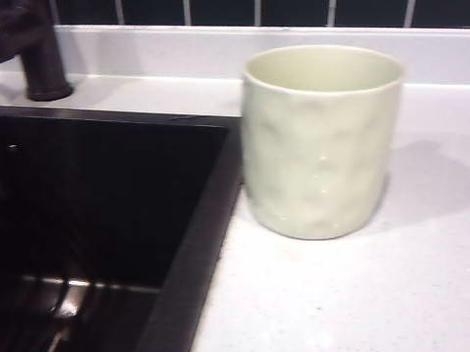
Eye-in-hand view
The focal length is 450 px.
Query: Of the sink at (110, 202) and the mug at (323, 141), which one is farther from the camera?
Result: The sink.
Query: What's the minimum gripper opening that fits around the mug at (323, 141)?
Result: Around 8.4 cm.
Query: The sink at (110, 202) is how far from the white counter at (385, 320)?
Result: Around 31.5 cm.
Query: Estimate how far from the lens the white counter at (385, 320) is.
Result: Around 21.8 cm.
